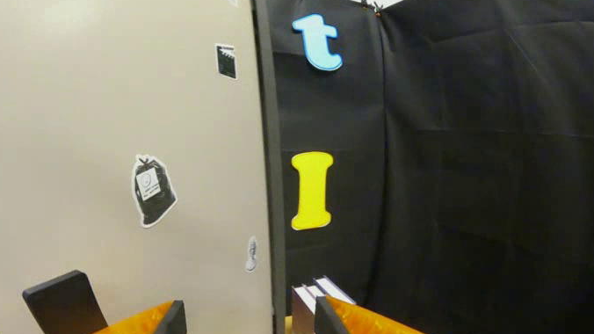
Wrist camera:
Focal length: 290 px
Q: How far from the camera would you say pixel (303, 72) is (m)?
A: 0.937 m
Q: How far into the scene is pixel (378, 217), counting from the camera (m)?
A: 1.118 m
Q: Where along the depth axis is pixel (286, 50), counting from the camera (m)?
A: 0.901 m
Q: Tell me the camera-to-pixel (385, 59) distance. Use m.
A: 1.062 m
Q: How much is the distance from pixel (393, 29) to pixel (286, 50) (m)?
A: 0.496 m
